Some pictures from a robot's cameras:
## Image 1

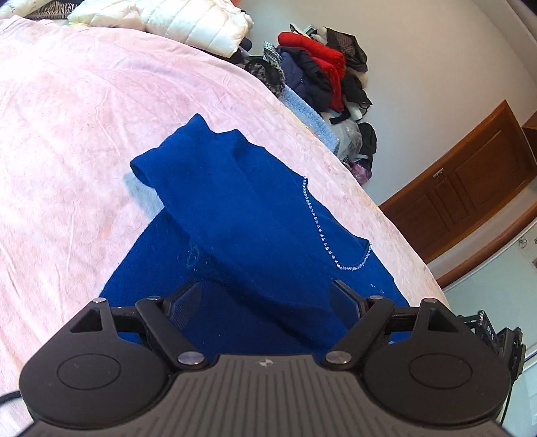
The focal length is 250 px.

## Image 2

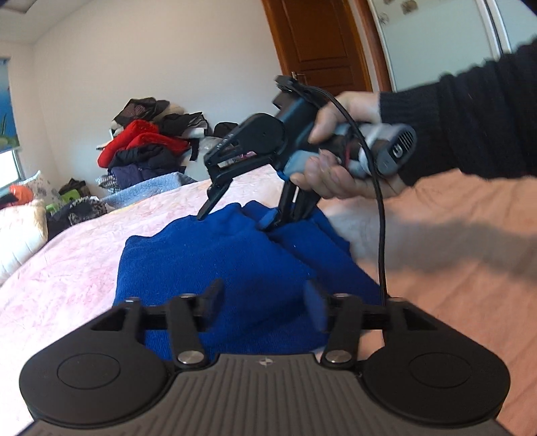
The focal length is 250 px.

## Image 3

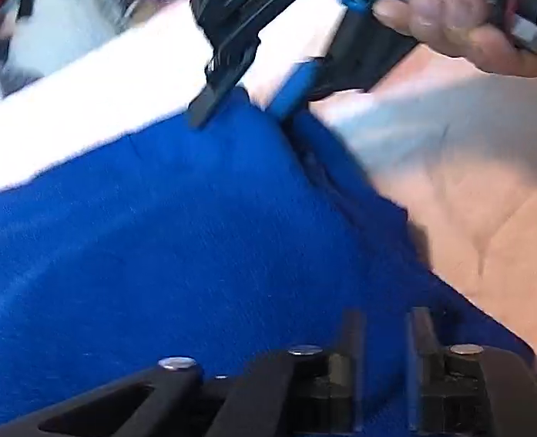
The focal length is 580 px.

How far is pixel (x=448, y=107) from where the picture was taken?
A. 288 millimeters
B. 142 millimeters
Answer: A
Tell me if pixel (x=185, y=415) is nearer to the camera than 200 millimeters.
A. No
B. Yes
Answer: B
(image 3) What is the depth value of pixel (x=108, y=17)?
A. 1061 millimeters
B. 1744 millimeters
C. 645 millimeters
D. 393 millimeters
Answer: B
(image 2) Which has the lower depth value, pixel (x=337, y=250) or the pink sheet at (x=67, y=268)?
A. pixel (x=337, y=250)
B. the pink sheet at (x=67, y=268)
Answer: A
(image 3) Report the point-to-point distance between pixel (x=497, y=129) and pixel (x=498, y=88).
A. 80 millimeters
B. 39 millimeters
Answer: B
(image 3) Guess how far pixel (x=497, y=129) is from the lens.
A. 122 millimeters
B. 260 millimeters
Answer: B
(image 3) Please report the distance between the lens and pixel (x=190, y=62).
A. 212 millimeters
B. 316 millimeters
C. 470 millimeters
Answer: C
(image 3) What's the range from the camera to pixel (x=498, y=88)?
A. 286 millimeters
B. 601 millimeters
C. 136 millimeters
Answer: A
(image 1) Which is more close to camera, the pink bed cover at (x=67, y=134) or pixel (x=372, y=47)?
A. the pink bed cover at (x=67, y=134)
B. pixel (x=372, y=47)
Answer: A
